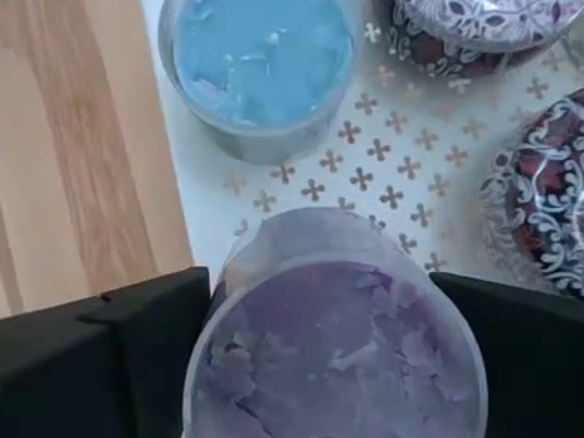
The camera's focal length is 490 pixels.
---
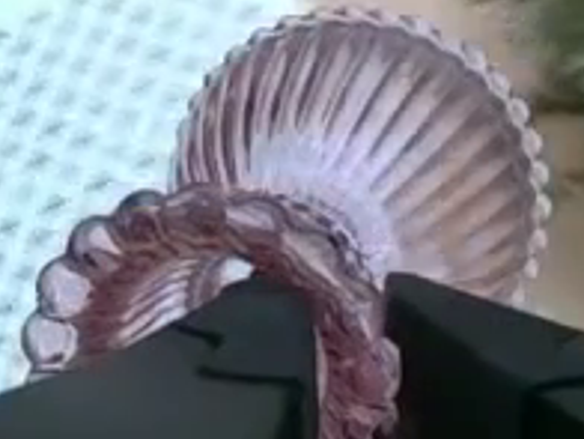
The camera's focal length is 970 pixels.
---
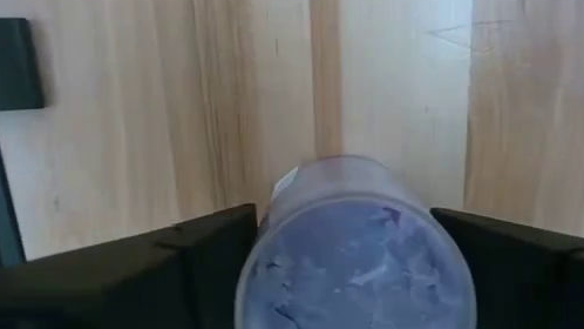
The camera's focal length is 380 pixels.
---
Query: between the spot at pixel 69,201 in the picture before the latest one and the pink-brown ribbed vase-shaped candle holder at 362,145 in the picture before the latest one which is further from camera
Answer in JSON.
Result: {"value": "spot at pixel 69,201 in the picture before the latest one"}
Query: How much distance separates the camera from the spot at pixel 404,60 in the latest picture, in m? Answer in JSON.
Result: {"value_m": 0.103}
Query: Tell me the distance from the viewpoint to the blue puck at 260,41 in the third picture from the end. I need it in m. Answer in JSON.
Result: {"value_m": 0.123}
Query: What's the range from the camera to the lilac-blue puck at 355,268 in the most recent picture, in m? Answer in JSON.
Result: {"value_m": 0.078}
